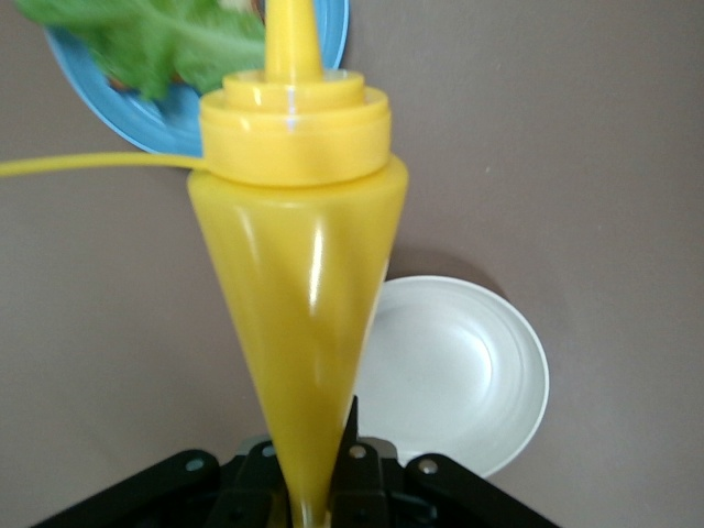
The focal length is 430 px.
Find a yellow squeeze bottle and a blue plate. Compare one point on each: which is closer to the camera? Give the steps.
Yellow squeeze bottle: at (299, 193), depth ≈ 8.8 cm
Blue plate: at (162, 125), depth ≈ 29.1 cm
Comparison: 8.8 < 29.1
Answer: yellow squeeze bottle
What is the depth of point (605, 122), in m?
0.301
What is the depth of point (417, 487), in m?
0.105
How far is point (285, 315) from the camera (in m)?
0.096
